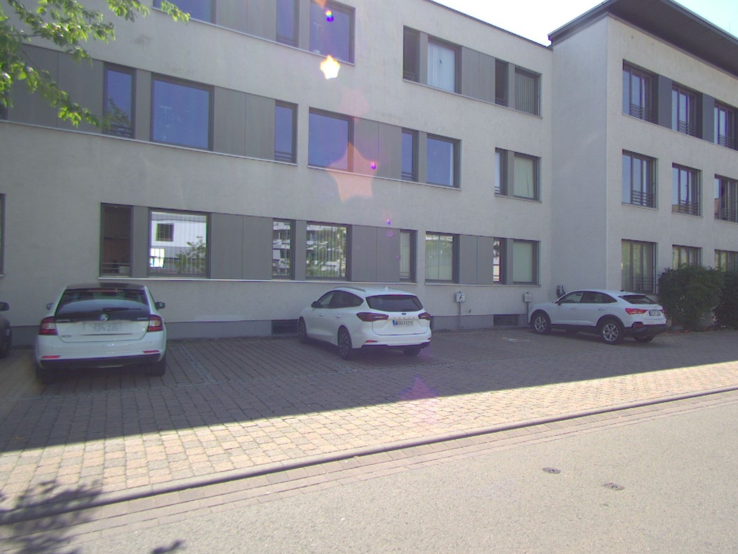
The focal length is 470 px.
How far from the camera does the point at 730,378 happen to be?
25.8 ft

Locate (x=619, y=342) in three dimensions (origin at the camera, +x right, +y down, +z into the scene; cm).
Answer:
(715, 178, 1293)

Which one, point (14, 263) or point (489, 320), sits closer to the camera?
point (14, 263)

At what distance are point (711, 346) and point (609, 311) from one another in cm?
267

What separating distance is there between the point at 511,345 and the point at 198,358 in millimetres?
7354

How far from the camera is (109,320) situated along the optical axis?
23.7ft

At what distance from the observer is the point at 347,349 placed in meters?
9.71

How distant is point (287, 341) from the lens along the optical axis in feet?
38.2

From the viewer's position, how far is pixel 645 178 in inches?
724

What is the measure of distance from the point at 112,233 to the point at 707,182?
78.6 feet

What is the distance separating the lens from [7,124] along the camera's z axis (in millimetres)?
11010

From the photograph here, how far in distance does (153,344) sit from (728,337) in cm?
1648

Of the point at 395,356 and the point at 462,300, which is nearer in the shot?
the point at 395,356

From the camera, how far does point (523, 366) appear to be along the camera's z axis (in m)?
8.82

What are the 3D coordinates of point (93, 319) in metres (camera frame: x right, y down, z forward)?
(-3.94, 0.58, 7.12)

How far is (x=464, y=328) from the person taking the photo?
15.8m

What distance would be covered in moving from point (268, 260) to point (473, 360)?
22.4 ft

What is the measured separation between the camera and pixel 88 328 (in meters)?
7.09

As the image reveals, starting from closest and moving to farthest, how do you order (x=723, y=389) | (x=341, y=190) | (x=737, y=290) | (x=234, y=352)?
(x=723, y=389)
(x=234, y=352)
(x=341, y=190)
(x=737, y=290)

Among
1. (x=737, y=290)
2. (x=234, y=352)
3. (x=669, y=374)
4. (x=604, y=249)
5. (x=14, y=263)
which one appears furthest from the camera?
(x=737, y=290)

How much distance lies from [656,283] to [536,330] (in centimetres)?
645

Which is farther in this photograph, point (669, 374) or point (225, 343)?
point (225, 343)

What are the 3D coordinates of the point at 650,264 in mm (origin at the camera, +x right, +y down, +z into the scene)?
(11273, -491, 18132)
